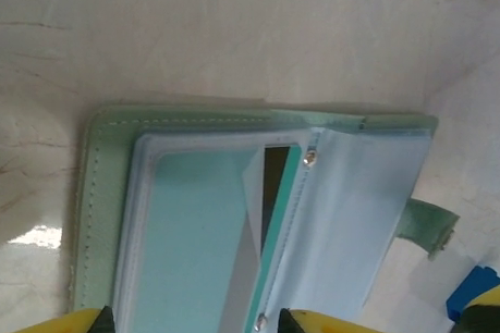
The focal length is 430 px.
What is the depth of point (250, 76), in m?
0.123
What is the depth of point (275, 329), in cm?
17.0
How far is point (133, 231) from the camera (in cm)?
11.1
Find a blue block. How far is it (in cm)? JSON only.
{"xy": [484, 278], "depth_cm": 31.1}
